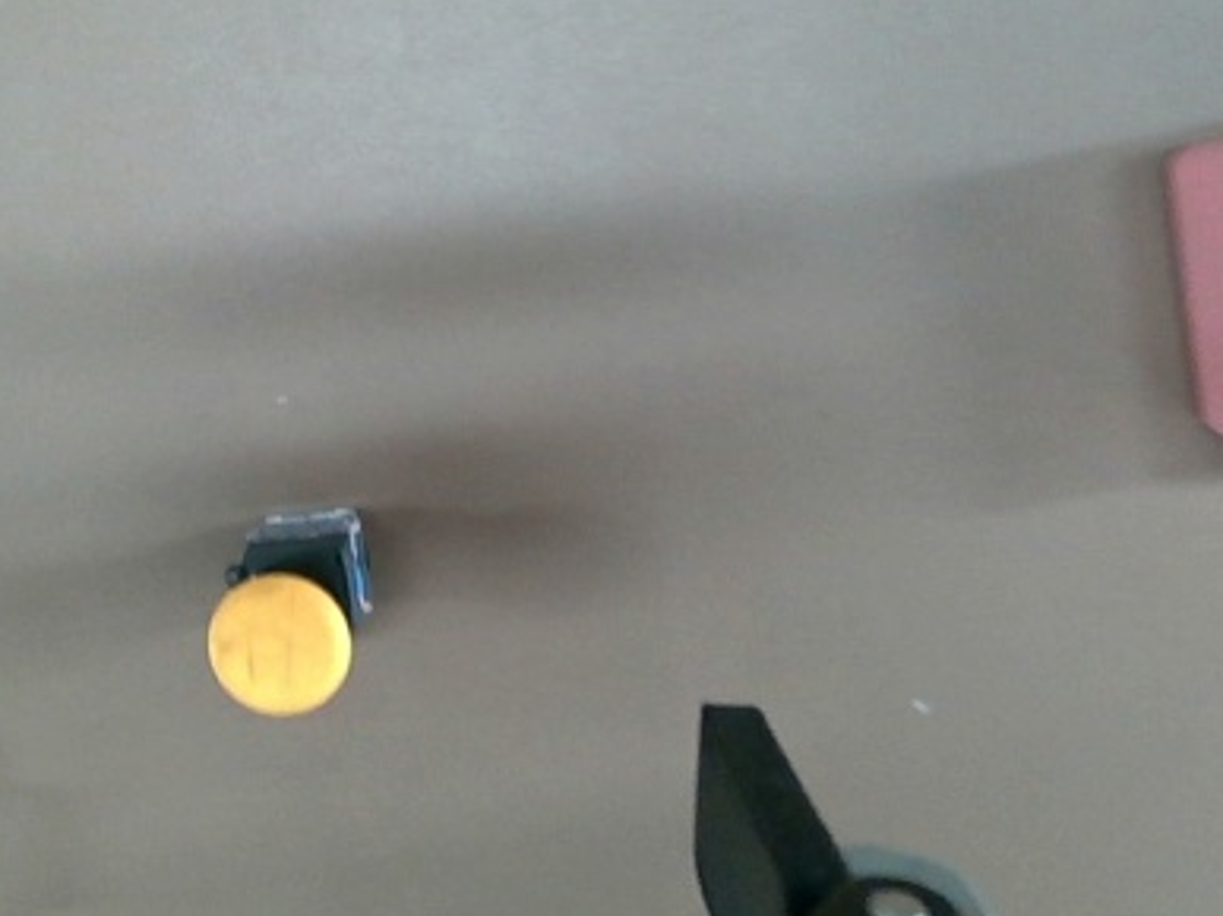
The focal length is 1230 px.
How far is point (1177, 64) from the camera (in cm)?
38.4
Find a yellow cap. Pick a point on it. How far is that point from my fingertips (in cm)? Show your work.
Where the fingertips would meet: at (351, 737), depth ≈ 16.4 cm
Yellow cap: at (279, 642), depth ≈ 33.1 cm
Forward = object depth - fingertip depth = 33.1 - 16.4 = 16.7 cm
Right of the fingertips ≈ -3.0 cm
Down from the fingertips ≈ 3.5 cm
Straight-line distance = √(forward² + right² + down²) = √(16.7² + (-3.0)² + 3.5²) = 17.3 cm
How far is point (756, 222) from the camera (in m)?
0.393
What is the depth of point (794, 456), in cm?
40.1
